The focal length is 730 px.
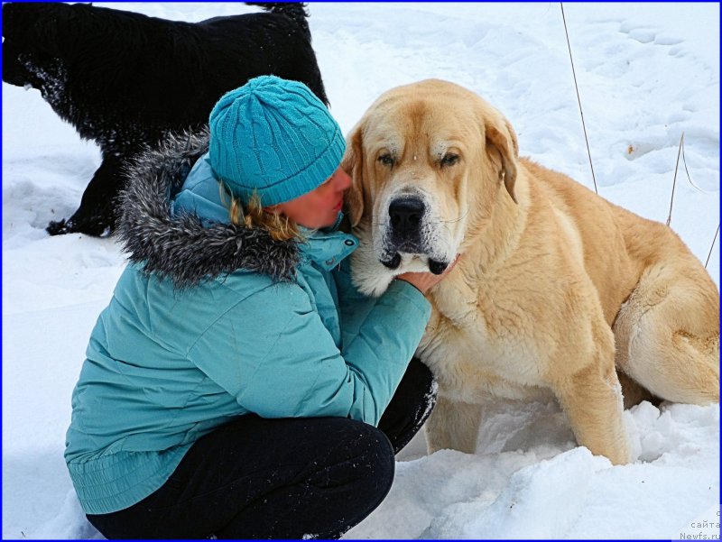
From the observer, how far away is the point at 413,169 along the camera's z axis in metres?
2.28

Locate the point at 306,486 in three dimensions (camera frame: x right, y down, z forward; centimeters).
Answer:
(-16, 62, 211)

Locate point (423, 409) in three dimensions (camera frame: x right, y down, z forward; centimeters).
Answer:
(22, 50, 262)

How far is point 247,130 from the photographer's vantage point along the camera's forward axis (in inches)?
79.9

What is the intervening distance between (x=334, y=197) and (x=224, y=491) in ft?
3.08

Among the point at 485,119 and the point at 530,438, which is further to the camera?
the point at 530,438

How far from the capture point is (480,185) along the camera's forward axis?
2.45 meters

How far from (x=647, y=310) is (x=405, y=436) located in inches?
48.1

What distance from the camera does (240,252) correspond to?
2012 millimetres

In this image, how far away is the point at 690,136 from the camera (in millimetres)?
5887

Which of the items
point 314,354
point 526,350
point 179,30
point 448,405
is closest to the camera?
point 314,354

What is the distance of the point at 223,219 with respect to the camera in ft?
6.93

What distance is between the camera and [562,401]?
104 inches

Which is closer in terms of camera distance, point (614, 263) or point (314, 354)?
point (314, 354)

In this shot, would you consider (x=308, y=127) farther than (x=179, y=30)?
No

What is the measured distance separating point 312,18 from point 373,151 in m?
9.77

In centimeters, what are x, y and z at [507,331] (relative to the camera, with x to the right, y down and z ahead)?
(50, 21, 251)

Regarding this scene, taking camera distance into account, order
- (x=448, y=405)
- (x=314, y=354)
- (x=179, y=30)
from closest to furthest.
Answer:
(x=314, y=354) → (x=448, y=405) → (x=179, y=30)

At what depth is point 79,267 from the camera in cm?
520

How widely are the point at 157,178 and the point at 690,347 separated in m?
2.23

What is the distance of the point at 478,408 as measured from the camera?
118 inches

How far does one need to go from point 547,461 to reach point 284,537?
2.72 ft

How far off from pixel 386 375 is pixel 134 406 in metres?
0.76
